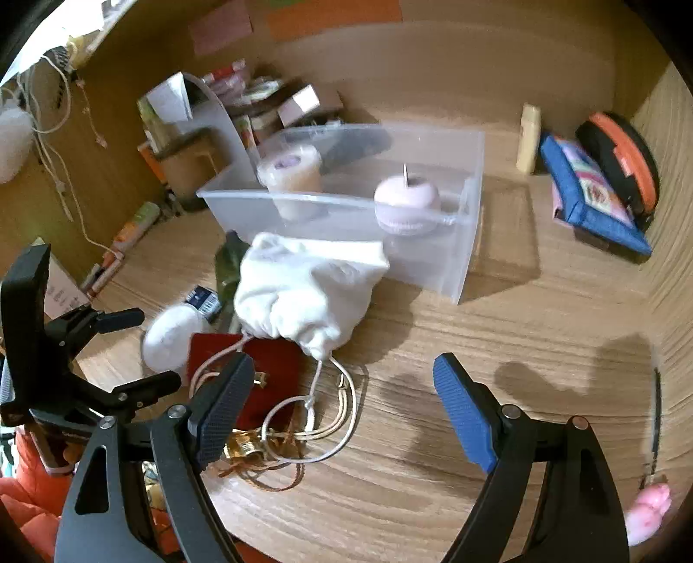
camera distance: the spot at (168,377) less than the spot at (144,373)? Answer yes or no.
yes
How far does the camera sit from the spot at (262,435), in centimetres?
The camera is 13 cm from the spot at (262,435).
Which one's further back, the spot at (328,440) or the spot at (194,261)?
The spot at (194,261) is further.
Compute the depth of the spot at (538,378) in camera coordinates. (Unit: centimetres)
Around 14 cm.
what depth is the spot at (139,298) at
(Unit: centimetres)
Depth: 26 cm.
In the actual world, the spot at (538,378) is how far from the spot at (328,440), in centimetres?
Roughly 14 cm in a straight line.
How far is the spot at (262,435) from the spot at (168,377), in centimetres?
8 cm or so.
